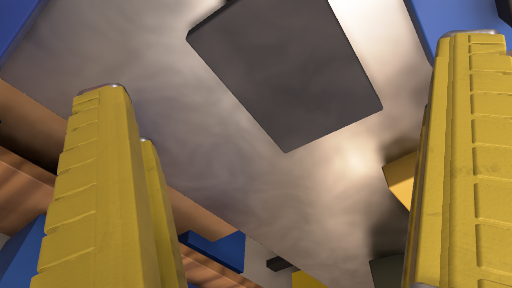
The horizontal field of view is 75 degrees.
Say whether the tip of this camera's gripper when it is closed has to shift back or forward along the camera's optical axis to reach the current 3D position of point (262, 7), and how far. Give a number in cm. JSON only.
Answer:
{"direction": "forward", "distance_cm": 6.0}

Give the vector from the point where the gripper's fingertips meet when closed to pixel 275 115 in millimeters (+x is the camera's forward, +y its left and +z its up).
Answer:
(118, -6, 4)

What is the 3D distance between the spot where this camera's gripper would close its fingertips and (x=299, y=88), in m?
0.105

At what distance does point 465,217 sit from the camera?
0.065 metres

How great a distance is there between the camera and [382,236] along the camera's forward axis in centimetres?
40.4

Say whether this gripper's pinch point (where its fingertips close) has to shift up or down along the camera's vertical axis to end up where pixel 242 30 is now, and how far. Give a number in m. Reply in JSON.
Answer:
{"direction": "up", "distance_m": 0.055}

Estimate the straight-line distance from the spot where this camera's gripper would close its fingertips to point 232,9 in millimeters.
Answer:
93

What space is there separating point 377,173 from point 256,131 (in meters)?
0.130

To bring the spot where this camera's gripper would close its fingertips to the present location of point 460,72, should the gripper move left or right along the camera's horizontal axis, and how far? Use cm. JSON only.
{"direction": "right", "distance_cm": 5.2}

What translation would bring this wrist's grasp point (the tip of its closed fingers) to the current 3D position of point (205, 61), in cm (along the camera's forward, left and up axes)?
(8.7, 4.5, 3.9)

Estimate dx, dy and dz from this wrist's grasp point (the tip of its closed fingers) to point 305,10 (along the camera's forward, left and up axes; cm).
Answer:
(6.1, -2.1, 6.4)

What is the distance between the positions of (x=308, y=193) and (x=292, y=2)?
0.675ft

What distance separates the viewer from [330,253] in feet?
1.428

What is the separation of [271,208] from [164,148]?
0.137 metres

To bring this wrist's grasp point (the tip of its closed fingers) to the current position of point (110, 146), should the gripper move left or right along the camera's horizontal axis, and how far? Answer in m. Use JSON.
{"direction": "left", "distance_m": 0.055}

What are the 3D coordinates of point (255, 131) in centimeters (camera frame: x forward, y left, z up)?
(29.4, 0.0, 1.1)

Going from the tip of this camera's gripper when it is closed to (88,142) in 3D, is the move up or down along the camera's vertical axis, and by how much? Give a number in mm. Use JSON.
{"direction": "down", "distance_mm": 18}

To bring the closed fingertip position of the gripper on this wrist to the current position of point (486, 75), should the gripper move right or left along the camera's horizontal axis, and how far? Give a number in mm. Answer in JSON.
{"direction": "right", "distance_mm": 57}

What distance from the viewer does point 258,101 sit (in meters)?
0.254

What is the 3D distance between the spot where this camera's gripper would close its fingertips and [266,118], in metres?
0.120
